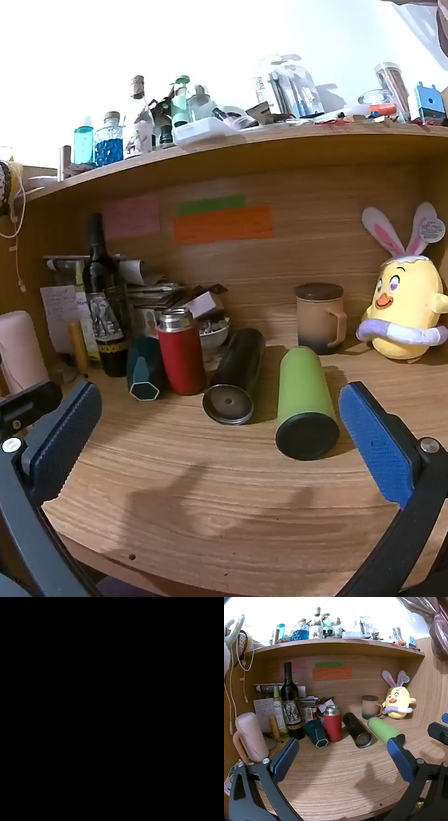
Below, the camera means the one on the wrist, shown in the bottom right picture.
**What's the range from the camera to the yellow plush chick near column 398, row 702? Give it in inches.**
18.3 in

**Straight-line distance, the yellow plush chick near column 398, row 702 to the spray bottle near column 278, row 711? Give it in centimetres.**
54.9 cm

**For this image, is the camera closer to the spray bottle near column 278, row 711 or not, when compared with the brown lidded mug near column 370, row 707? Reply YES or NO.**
YES

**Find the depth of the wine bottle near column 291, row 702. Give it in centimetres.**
34.3 cm

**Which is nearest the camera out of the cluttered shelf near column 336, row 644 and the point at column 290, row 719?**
the cluttered shelf near column 336, row 644

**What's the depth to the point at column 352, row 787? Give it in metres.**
0.193 m

